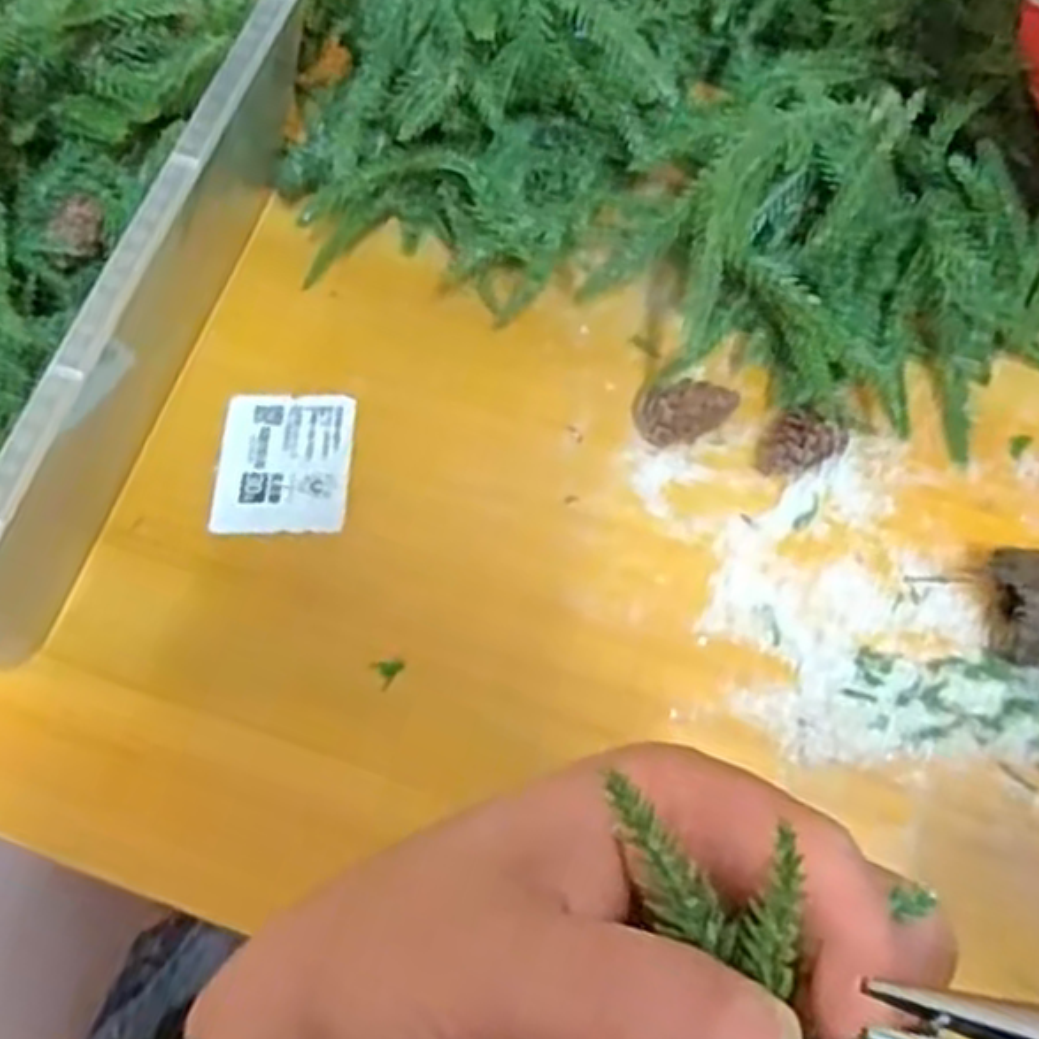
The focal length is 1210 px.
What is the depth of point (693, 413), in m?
0.43
